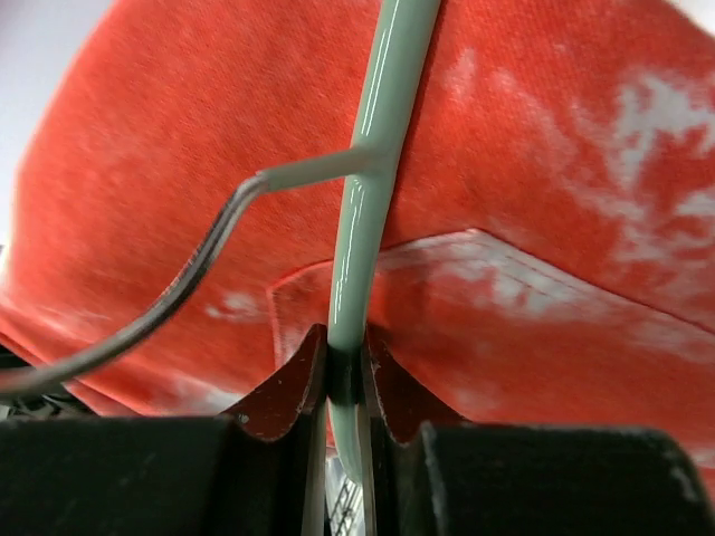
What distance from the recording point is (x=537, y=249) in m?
0.112

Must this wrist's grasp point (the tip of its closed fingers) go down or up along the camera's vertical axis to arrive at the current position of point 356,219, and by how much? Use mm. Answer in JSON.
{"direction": "up", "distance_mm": 33}

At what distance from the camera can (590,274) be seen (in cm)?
11.2

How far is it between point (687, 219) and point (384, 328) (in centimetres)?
8.3

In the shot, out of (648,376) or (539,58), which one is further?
(648,376)

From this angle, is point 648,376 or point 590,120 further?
point 648,376

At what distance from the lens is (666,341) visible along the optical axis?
0.117m

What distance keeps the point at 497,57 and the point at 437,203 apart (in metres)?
0.035

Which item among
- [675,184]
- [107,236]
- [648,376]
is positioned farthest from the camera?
[107,236]

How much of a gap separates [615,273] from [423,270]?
0.159 ft

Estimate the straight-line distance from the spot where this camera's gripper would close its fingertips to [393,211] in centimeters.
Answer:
5.2

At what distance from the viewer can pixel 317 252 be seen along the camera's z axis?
131 millimetres

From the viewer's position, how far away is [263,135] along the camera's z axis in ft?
0.376

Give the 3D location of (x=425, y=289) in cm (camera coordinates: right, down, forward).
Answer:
(1.9, 0.5, 12.6)

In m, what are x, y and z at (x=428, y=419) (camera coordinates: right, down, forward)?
(0.012, 0.025, 0.074)

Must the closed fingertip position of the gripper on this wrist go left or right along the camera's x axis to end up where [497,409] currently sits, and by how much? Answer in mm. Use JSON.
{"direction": "right", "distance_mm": 51}

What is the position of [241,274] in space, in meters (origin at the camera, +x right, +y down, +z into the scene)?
(-0.038, 0.001, 0.142)

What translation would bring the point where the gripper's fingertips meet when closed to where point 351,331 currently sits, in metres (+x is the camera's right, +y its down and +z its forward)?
(0.002, -0.004, -0.026)

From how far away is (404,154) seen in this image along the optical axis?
0.105 m

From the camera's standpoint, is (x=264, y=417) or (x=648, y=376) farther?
(x=648, y=376)

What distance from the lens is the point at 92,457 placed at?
0.032 metres

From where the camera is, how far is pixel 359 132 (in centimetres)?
10.2

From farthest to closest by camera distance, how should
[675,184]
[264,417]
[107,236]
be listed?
[107,236] > [675,184] > [264,417]

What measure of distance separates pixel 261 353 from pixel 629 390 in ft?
0.398

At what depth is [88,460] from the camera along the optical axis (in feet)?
0.104

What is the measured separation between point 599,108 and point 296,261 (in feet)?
0.288
